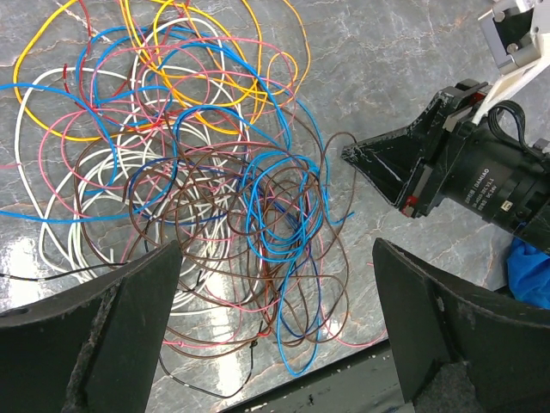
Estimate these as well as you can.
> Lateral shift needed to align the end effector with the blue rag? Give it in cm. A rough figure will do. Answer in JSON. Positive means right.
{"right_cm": 33}
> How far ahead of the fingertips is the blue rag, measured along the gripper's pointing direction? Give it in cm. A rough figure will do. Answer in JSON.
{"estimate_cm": 14}
